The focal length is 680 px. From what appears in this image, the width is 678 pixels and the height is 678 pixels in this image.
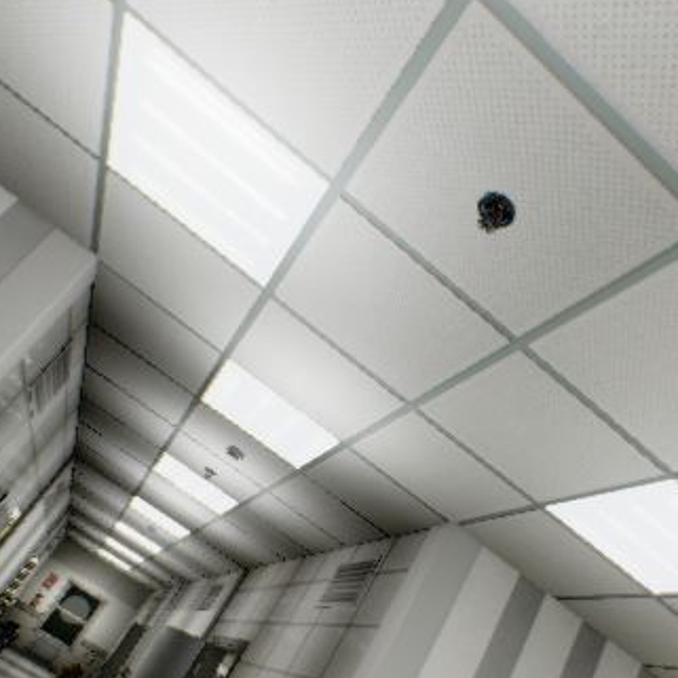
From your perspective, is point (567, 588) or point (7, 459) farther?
point (7, 459)

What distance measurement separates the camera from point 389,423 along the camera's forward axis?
4.10 m

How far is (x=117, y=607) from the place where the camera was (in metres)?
19.6

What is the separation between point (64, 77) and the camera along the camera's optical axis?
3.29 meters

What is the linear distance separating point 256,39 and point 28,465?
19.3 feet

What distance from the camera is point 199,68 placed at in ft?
9.26

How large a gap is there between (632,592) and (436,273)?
8.78ft

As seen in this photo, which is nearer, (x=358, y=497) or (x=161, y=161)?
(x=161, y=161)

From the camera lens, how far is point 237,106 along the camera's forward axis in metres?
2.86

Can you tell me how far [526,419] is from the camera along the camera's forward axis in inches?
130

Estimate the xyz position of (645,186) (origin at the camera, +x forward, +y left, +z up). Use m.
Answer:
(2.13, -0.94, 0.44)

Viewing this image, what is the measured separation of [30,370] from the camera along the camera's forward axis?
4842 mm

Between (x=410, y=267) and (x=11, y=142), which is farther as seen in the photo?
(x=11, y=142)

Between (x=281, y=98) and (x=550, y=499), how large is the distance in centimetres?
253

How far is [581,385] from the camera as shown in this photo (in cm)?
292

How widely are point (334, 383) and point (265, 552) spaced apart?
507 centimetres

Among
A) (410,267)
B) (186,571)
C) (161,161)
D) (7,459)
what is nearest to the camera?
(410,267)

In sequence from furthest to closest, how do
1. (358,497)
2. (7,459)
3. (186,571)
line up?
(186,571)
(7,459)
(358,497)

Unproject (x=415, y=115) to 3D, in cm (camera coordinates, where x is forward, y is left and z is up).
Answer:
(241, -26, 71)

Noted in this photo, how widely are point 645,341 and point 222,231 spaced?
6.72 ft

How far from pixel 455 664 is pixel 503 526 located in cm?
104

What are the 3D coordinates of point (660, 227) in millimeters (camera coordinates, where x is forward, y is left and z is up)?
(2193, -1025, 335)

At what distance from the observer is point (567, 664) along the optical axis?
15.3 ft
